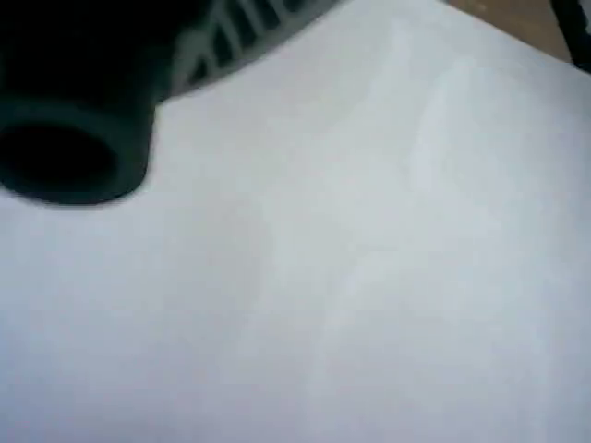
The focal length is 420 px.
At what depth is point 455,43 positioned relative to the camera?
0.19 meters

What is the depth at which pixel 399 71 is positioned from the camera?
19.9 cm

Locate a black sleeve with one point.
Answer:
(69, 130)

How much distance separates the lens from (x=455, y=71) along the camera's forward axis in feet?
0.65
